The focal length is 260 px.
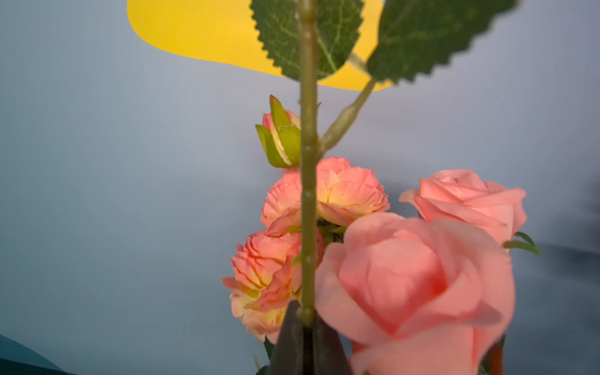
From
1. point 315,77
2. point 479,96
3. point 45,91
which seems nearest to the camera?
point 315,77

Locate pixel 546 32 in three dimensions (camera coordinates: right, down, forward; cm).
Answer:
(21.0, -12.4, 21.5)

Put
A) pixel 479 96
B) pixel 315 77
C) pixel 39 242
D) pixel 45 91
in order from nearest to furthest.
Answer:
pixel 315 77
pixel 479 96
pixel 45 91
pixel 39 242

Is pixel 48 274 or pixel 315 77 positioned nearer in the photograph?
pixel 315 77

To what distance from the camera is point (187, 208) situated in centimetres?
28.9

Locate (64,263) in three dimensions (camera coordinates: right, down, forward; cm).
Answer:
(-29.1, 8.7, 32.9)

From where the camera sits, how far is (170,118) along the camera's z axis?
261mm

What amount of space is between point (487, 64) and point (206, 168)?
0.921 ft

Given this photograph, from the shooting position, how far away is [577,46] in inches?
8.56

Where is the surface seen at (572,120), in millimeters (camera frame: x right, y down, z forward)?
(250, -57, 235)

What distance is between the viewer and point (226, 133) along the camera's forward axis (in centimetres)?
26.1

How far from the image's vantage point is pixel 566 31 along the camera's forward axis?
8.44 inches

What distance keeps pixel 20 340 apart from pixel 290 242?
48.0 centimetres

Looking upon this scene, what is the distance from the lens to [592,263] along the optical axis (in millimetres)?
275

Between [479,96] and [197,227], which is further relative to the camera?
[197,227]

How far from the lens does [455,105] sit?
0.24 metres

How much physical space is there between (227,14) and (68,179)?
0.805 ft

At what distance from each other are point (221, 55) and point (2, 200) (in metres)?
0.31

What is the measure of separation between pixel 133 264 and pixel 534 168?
0.44 m

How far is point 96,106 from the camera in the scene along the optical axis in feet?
0.87

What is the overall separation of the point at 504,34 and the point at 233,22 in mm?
237

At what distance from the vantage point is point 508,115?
238 millimetres

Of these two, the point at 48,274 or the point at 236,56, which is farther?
the point at 48,274
